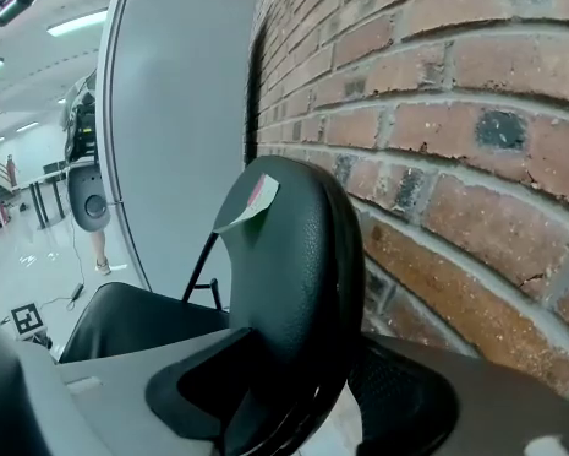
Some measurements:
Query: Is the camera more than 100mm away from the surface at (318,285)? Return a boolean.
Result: false
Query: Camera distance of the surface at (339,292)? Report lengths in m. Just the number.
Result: 0.081
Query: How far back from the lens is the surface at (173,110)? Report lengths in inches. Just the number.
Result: 21.0
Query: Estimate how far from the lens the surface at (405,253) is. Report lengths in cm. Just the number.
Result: 12.3
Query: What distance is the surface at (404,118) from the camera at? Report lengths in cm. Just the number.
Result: 11.1
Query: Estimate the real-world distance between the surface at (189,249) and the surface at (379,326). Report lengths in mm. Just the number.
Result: 775
